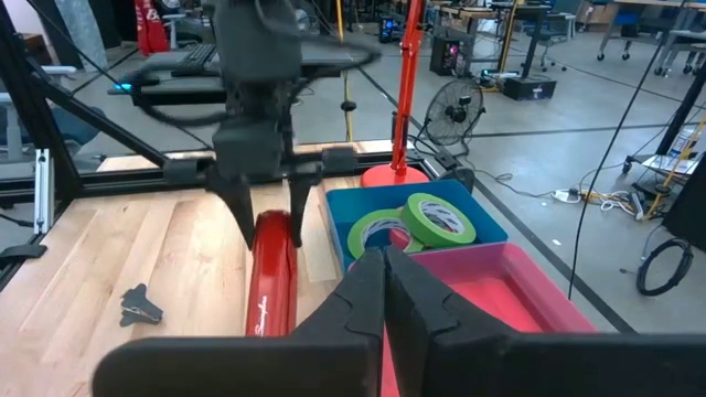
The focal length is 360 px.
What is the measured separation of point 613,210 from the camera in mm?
2308

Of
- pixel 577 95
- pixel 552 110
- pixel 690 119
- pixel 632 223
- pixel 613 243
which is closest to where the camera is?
pixel 613 243

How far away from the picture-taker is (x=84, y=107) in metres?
0.621

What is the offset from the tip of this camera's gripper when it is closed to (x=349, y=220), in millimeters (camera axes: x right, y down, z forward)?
(-13, 15, 539)

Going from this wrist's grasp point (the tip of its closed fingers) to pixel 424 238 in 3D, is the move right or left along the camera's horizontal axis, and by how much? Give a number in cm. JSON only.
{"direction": "right", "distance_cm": 10.0}

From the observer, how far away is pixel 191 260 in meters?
0.563

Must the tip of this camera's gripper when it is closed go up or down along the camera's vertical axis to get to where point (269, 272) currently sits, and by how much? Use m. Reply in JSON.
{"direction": "down", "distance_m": 0.045}

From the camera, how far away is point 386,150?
0.884 meters

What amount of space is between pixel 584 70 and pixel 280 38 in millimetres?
6634

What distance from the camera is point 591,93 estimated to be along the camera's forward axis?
453.7cm

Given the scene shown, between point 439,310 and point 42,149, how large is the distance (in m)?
0.810

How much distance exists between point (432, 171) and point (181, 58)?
1114 mm

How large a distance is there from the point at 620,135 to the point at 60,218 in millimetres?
4192

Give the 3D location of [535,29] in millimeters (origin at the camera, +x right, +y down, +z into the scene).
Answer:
(2260, -2100, 4321)

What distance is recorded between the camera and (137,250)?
577mm

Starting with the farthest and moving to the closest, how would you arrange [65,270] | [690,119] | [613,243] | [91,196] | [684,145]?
1. [690,119]
2. [684,145]
3. [613,243]
4. [91,196]
5. [65,270]

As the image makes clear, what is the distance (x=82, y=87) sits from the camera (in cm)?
384.3

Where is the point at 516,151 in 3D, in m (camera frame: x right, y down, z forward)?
(1.417, -0.423, 3.029)

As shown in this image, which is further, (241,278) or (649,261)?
(649,261)

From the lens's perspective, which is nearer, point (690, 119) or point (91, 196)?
point (91, 196)

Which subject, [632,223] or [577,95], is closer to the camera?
[632,223]

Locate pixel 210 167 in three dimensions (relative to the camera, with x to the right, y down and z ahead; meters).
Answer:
(-0.131, -0.032, 0.335)

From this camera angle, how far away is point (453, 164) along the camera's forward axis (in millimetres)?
759

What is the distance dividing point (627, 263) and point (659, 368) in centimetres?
235.4

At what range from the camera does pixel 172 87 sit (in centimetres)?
113.2

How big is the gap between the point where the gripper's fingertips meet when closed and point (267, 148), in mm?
196

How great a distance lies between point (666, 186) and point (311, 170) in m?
2.807
